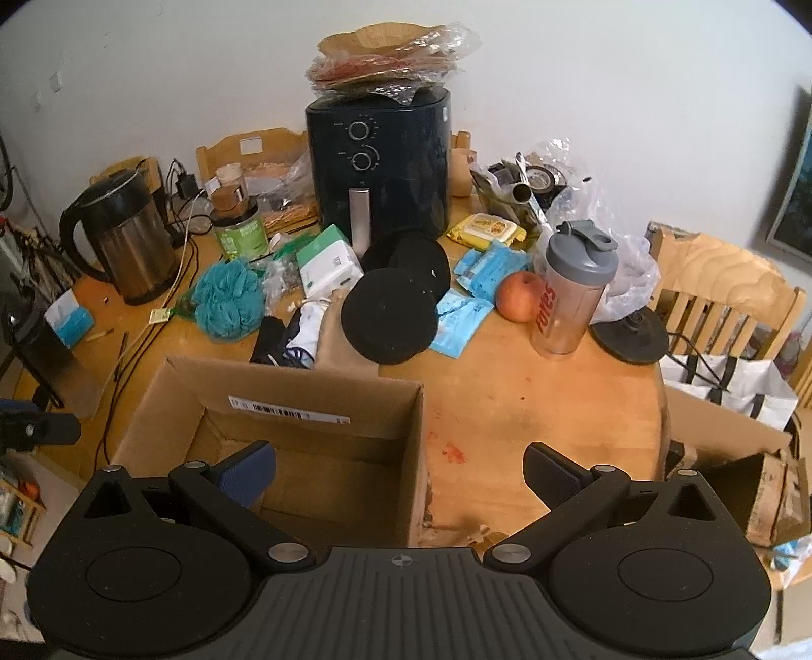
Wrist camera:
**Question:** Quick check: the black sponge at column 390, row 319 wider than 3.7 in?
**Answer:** yes

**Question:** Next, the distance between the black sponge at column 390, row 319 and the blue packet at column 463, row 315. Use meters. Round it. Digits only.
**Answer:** 0.13

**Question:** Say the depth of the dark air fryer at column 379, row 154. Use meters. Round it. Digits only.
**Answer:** 0.55

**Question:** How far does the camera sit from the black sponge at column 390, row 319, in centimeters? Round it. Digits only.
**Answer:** 49

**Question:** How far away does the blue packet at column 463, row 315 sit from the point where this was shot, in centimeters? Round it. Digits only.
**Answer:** 57

